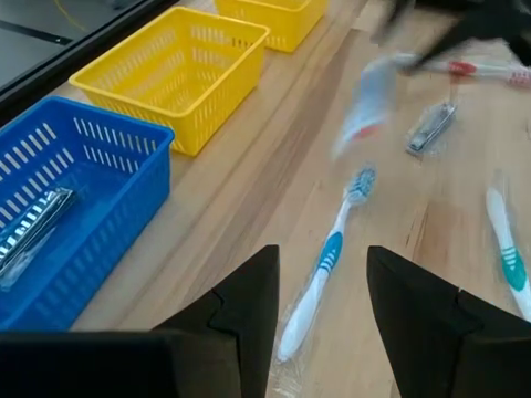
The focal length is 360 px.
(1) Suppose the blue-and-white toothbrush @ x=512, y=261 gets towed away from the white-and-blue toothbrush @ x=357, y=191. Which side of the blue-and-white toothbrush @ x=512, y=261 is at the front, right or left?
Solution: Right
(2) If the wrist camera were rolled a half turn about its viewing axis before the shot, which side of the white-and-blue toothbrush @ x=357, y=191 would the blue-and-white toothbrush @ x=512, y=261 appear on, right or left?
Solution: Left
